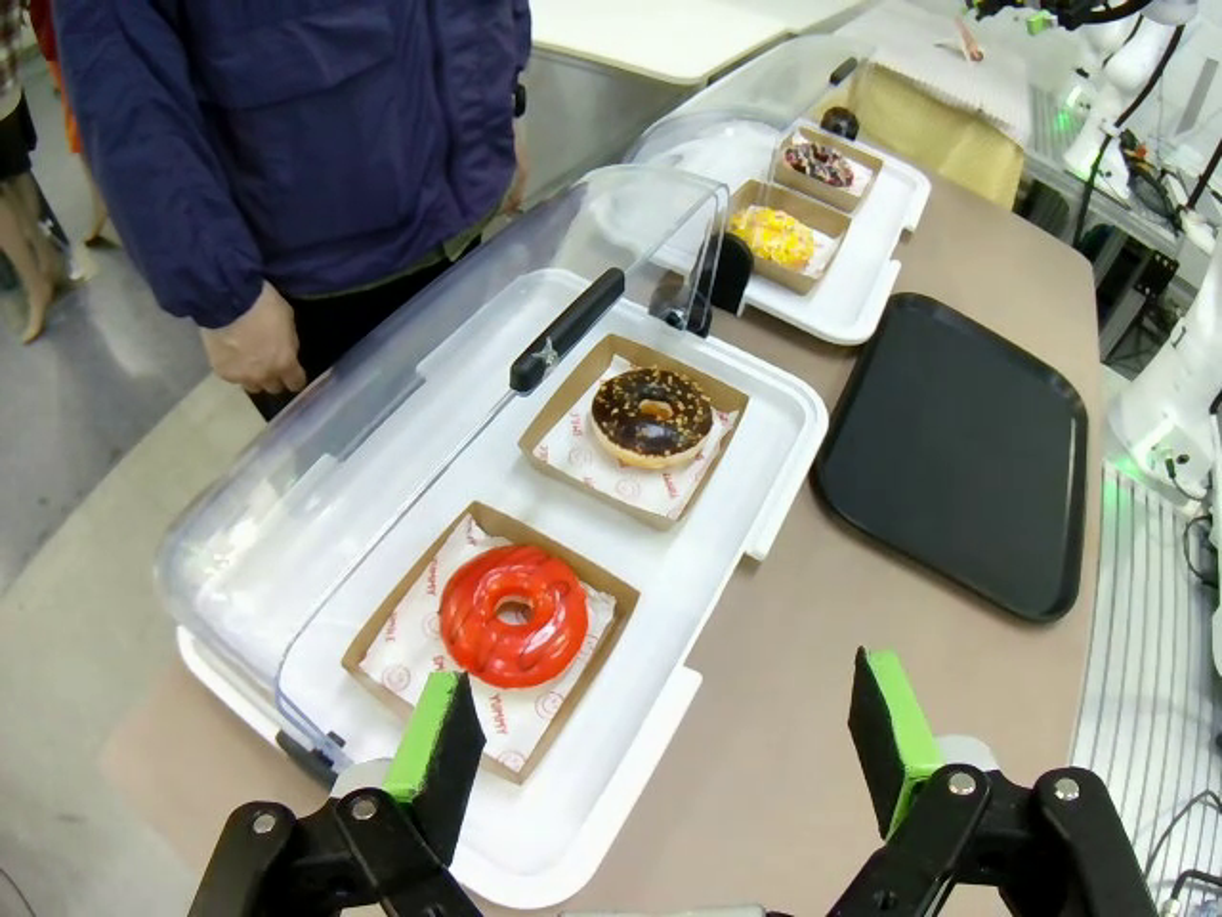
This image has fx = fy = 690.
If the goal is to get the black tray near 951,457 farther from the photo's vertical midline, should I tap its left or right side?

Left

If y coordinates were measured upward from the bottom edge of the photo, which of the red donut near 506,654 or the chocolate donut near 652,415 would have the larger y?

The chocolate donut

